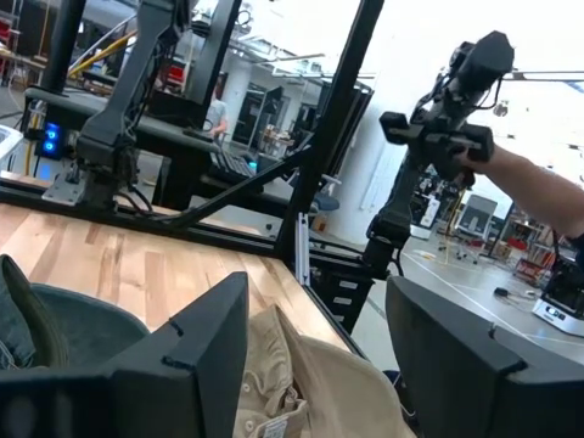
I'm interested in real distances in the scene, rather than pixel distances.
What is the distance between point x=534, y=97 and point x=331, y=353, measured point to point?
Best guess: 3.82 meters.

So how far away from us is point x=253, y=89 in this picture?
Its depth is about 3.87 meters.

What's the depth of point x=458, y=144 in this frame?
It's about 0.60 meters away.

Where along the depth axis is point x=150, y=268, counting from the camera?
Estimated at 0.53 meters.

Say the depth of point x=542, y=110.
Its depth is about 3.37 meters.

For this photo, is point x=534, y=97 or point x=331, y=353 closer to the camera?
The nearer one is point x=331, y=353.

